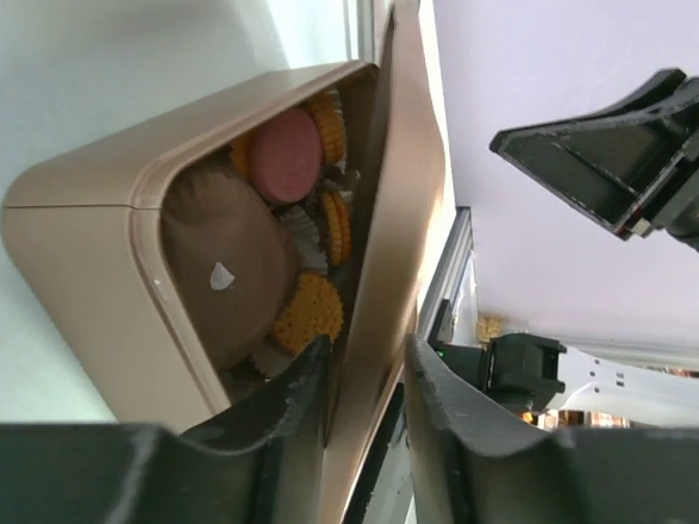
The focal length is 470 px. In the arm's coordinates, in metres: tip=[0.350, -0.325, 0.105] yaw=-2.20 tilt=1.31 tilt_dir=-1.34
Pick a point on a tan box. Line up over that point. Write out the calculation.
Tan box: at (83, 211)
Spot straight below the gripper: (242, 335)
Offset right in the picture: about -0.052 m
Offset up in the picture: about 0.040 m
Picture right, in the arm's axes = (cos(yaw), sin(yaw)) = (cos(-2.20), sin(-2.20)) = (-0.589, -0.808)
Picture up, in the arm's axes = (-sin(yaw), cos(yaw)) = (0.808, -0.589)
Move = offset right * picture right + offset up * picture up = -0.052 * (-0.589, -0.808) + 0.040 * (0.808, -0.589) = (0.063, 0.018) m
Target = tip + move = (0.350, -0.325) + (0.063, 0.018) = (0.413, -0.307) m
Length of the move = sqrt(0.063^2 + 0.018^2) = 0.066 m
Already lined up (within 0.02 m)? 0.066 >= 0.02, so no
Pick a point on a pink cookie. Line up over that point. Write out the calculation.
Pink cookie: at (287, 149)
Spot straight below the gripper: (242, 335)
Offset right in the picture: about 0.054 m
Offset up in the picture: about 0.079 m
Picture right, in the arm's axes = (cos(yaw), sin(yaw)) = (cos(-2.20), sin(-2.20)) = (-0.589, -0.808)
Picture up, in the arm's axes = (-sin(yaw), cos(yaw)) = (0.808, -0.589)
Move = offset right * picture right + offset up * picture up = 0.054 * (-0.589, -0.808) + 0.079 * (0.808, -0.589) = (0.032, -0.090) m
Target = tip + move = (0.350, -0.325) + (0.032, -0.090) = (0.382, -0.415) m
Length of the move = sqrt(0.032^2 + (-0.090)^2) = 0.096 m
Already lined up (within 0.02 m)? 0.096 >= 0.02, so no
